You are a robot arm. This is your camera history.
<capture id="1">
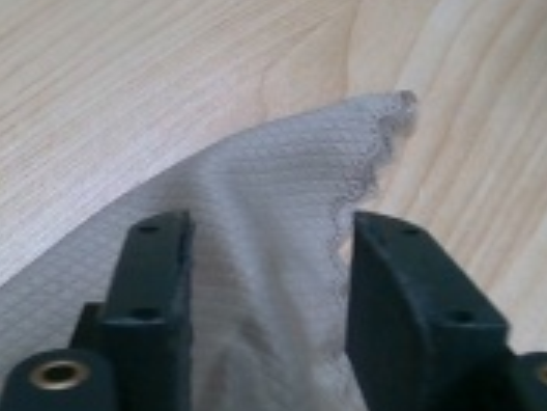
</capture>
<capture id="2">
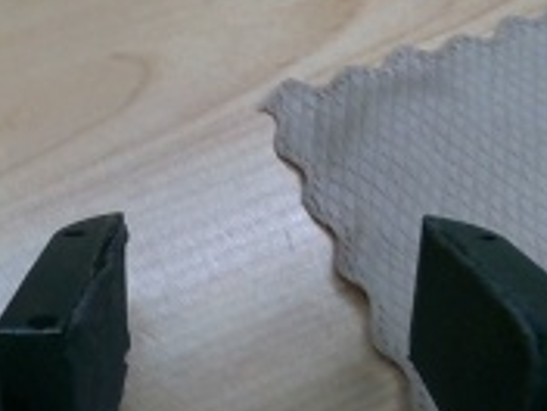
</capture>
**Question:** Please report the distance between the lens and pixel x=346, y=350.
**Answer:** Around 11.7 centimetres.

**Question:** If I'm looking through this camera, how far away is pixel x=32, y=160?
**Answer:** Around 12.3 centimetres.

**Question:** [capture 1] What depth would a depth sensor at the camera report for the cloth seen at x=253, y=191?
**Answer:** Around 16.6 centimetres.

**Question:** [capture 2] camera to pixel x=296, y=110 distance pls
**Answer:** Around 13.8 centimetres.

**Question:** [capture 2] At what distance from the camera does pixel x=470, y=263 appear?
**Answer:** Around 8.3 centimetres.

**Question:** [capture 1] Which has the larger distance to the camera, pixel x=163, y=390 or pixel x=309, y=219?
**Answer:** Pixel x=309, y=219.

